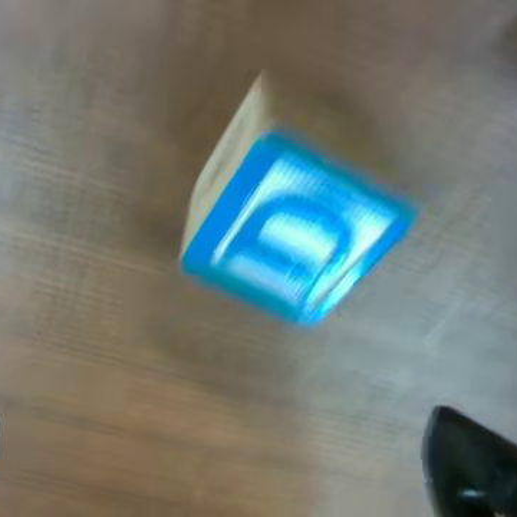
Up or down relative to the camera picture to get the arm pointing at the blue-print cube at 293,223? Up.
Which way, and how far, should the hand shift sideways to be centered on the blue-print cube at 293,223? Roughly 0.5 inches to the right.
